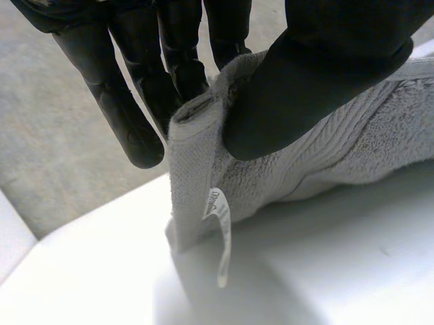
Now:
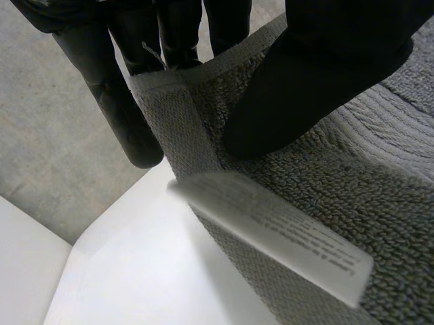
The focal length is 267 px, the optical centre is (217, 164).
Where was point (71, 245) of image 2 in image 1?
[37, 240]
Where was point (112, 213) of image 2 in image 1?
[82, 222]
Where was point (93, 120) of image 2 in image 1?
[92, 143]
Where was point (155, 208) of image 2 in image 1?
[115, 225]
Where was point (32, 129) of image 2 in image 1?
[40, 137]
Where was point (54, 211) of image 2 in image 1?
[34, 207]
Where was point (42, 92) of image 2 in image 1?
[59, 112]
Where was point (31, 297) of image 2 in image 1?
out of view
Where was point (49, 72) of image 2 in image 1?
[70, 98]
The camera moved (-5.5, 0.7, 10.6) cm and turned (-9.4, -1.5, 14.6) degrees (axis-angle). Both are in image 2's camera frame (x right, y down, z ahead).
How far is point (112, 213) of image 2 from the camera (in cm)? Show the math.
Same point in image 1: (82, 222)
Lens distortion: small
With the camera's turn undone = (82, 222) rotated by (9.4, 1.5, -14.6) degrees = (107, 207)
Disparity in y = 207 − 213 = -6 px, too small to triangulate
Depth by eye ≈ 48.1 cm
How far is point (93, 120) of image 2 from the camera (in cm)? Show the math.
Same point in image 1: (92, 143)
Lens distortion: small
With the camera's turn undone = (92, 143) rotated by (9.4, 1.5, -14.6) degrees = (92, 131)
Disparity in y = 131 − 120 = 11 px
Pixels from centre = 131 − 164 = -33 px
Depth = (focal length × move down − pixels from centre × move ahead) ÷ disparity = (267 × 0.7 − (-33) × 10.6) ÷ 11 = (186.9 − (-349.8)) ÷ 11 = 536.7 ÷ 11 = 48.8 cm
